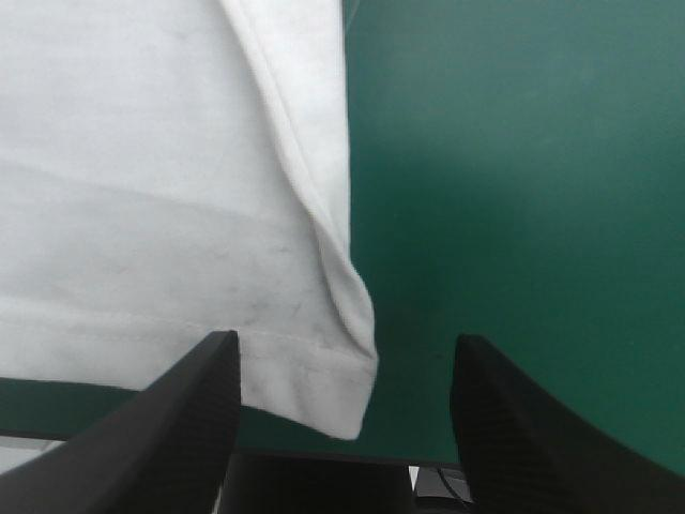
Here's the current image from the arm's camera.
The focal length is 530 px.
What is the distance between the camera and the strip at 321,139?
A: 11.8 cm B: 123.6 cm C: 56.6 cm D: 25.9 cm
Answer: A
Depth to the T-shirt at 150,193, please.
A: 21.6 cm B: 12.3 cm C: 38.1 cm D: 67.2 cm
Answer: B
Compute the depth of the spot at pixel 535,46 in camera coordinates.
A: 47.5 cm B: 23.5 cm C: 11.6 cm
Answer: C
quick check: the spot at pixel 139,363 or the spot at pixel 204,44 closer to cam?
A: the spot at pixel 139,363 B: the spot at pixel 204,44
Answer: B
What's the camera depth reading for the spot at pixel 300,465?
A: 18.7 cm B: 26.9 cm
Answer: A
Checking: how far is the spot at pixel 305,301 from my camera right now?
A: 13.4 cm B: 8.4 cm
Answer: A
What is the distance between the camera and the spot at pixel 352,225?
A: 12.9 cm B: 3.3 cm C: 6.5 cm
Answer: A
